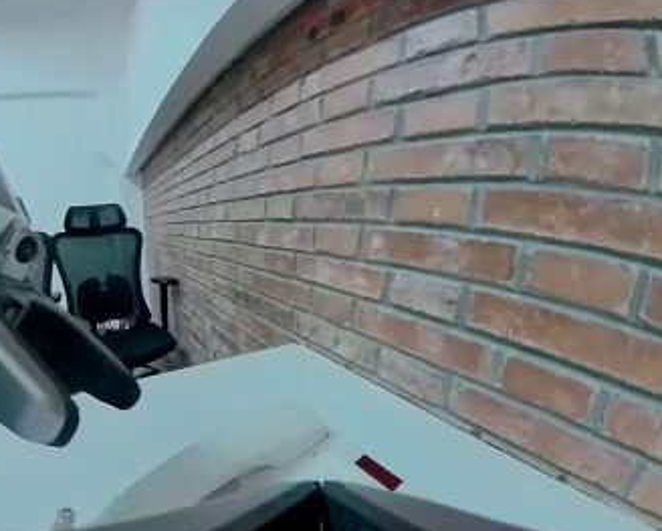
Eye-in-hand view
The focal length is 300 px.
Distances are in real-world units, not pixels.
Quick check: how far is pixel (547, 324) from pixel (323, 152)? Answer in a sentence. Pixel (547, 324) and pixel (323, 152) sit about 44.3 centimeters from each other.
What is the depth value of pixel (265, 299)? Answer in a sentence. From the viewpoint of this photo, pixel (265, 299) is 73.5 centimeters away.
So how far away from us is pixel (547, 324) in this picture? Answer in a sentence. From the lens, pixel (547, 324) is about 27.6 centimeters away.
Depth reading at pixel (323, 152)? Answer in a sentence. The distance between the lens and pixel (323, 152) is 54.9 centimeters.
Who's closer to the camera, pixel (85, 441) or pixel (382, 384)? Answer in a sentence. In the depth comparison of pixel (85, 441) and pixel (382, 384), the closer one is pixel (85, 441).
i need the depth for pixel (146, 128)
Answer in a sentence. Relative to the camera, pixel (146, 128) sits at a depth of 123.2 centimeters.
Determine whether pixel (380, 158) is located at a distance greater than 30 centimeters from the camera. Yep
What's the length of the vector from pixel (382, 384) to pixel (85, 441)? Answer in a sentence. As the crow flies, pixel (382, 384) to pixel (85, 441) is 42.7 centimeters.
